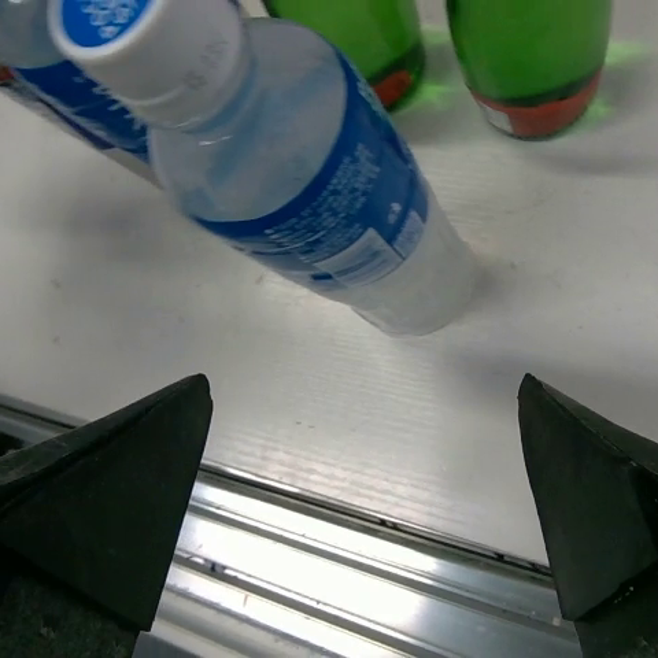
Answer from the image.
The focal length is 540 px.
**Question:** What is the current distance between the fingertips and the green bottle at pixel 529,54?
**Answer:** 6.2in

